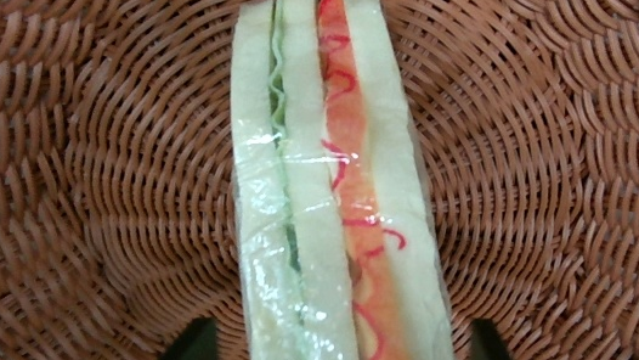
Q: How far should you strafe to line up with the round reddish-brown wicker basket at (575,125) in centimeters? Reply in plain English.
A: The side-to-side move that centers the gripper on the round reddish-brown wicker basket at (575,125) is 9.0 cm to the right.
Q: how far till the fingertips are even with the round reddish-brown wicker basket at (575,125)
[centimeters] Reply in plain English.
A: The axial distance from the jaws to the round reddish-brown wicker basket at (575,125) is 3.7 cm.
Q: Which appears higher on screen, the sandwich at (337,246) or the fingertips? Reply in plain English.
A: The sandwich at (337,246) is higher in the photo.
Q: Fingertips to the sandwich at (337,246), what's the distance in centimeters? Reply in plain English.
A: The straight-line distance between the gripper tips and the sandwich at (337,246) is 5.8 cm.
